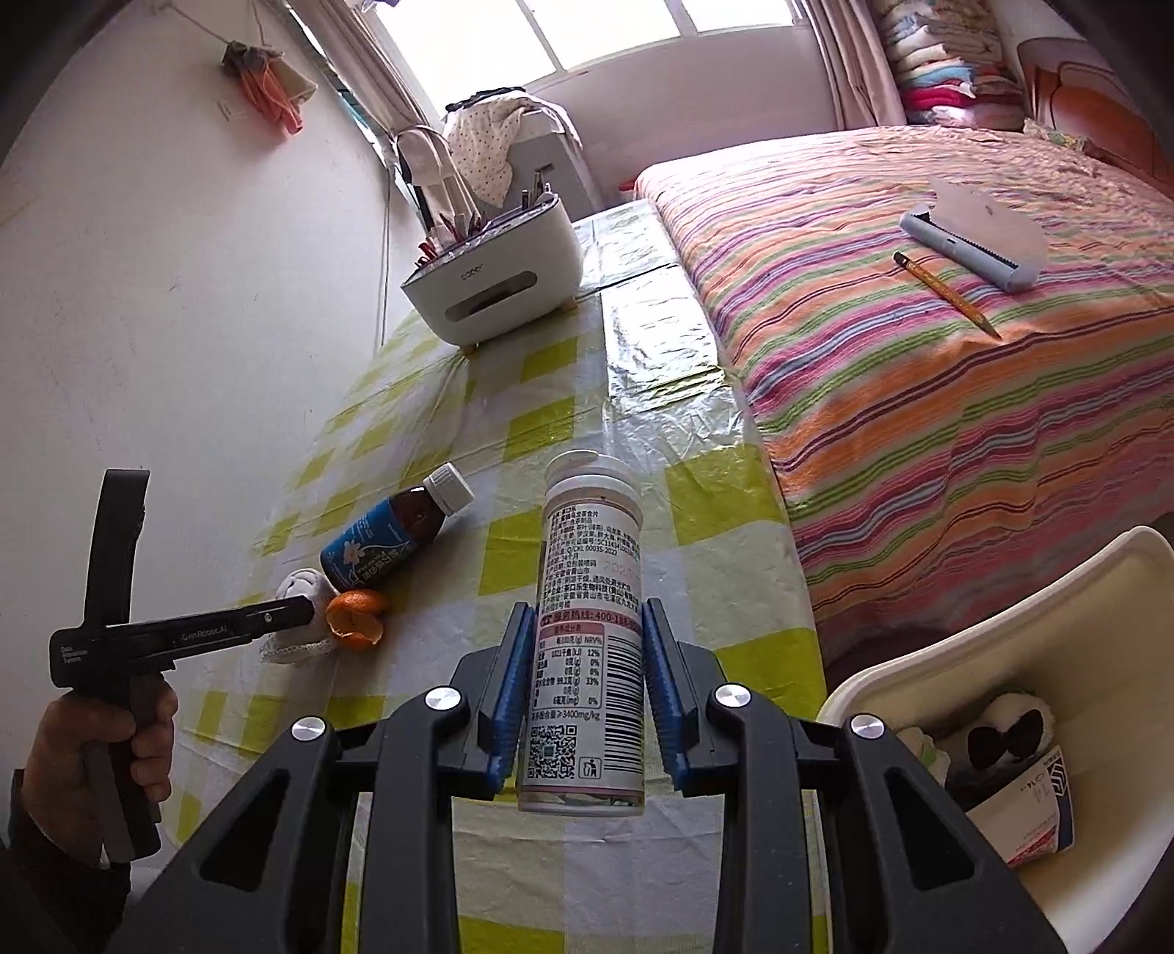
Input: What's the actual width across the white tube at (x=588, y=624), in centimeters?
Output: 2.6 cm
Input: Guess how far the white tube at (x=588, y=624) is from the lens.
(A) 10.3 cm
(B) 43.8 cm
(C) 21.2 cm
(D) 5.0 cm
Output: A
